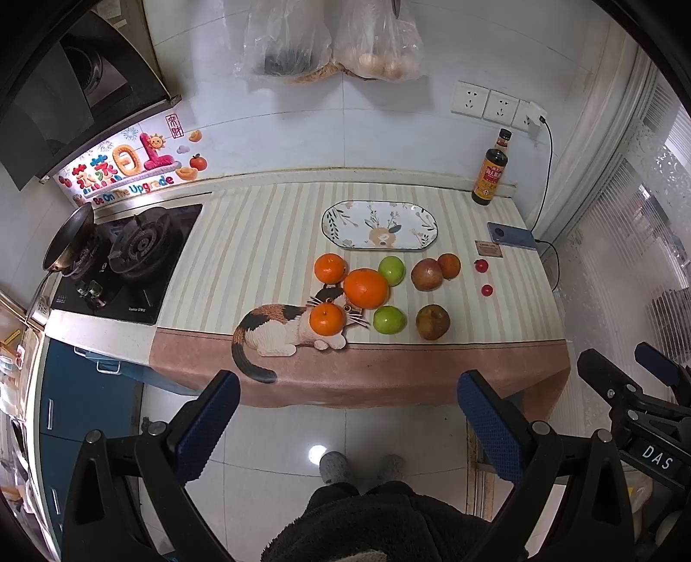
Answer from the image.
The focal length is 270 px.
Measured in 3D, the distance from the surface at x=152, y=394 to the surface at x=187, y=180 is 1.206 meters.
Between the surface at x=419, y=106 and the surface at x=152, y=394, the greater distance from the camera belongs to the surface at x=152, y=394.
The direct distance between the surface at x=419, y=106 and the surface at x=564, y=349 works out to 0.682 meters.
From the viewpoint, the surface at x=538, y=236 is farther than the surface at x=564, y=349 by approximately 0.201 meters.
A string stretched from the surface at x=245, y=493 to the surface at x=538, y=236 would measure 1.594 meters.
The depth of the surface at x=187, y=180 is 0.695 meters.
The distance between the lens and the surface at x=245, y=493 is 0.921 meters.
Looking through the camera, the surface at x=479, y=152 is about 0.601 meters away.
